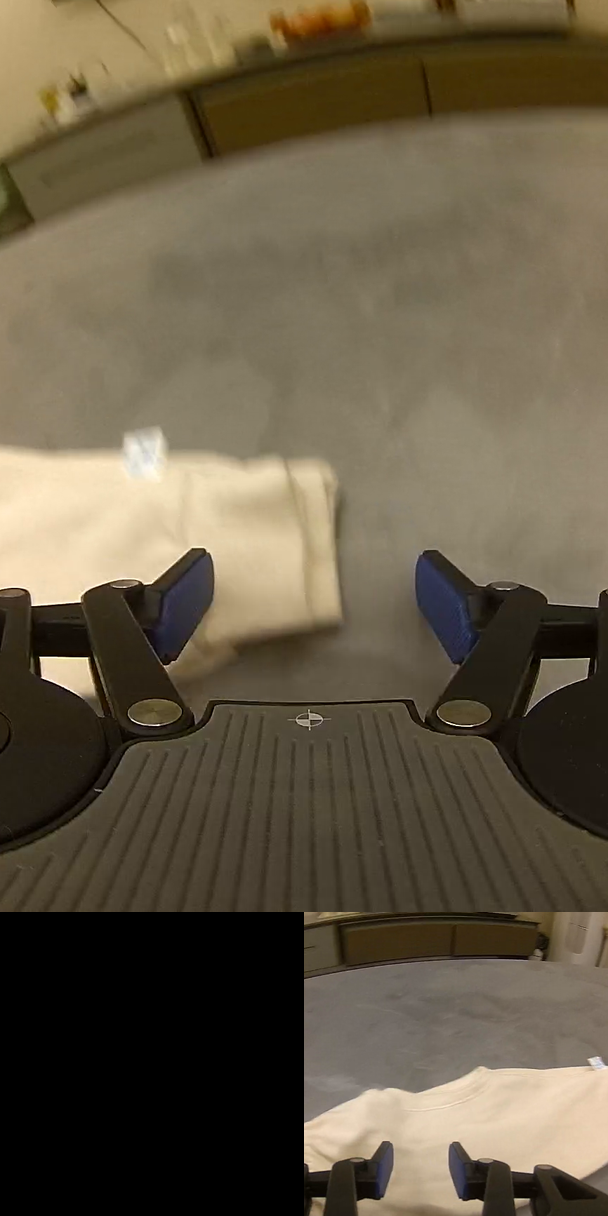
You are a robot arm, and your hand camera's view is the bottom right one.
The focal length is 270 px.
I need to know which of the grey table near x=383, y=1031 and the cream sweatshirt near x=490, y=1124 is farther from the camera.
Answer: the grey table
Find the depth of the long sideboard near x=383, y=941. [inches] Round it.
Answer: 49 in
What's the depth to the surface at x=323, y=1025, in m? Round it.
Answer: 0.33 m
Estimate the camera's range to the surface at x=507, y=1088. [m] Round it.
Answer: 0.24 m
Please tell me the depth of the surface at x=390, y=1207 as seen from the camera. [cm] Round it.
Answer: 15 cm
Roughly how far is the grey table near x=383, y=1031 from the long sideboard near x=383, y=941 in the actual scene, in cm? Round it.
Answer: 112 cm
